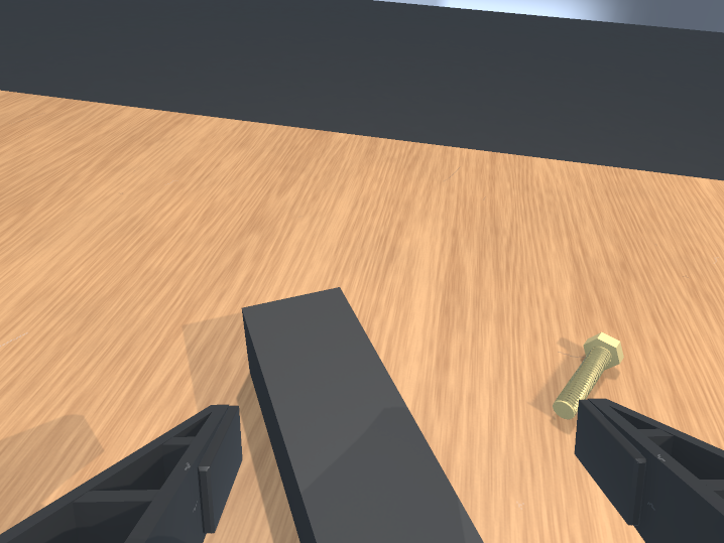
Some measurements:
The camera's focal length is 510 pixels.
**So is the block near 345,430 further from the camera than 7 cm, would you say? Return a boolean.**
True

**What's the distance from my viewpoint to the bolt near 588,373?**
About 18.7 cm from the camera.

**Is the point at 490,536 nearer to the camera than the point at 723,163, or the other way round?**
The point at 490,536 is closer to the camera.

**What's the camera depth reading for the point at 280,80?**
I'd estimate 249.1 cm.

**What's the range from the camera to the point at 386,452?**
Maybe 13.2 cm.

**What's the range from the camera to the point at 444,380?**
Approximately 19.3 cm.

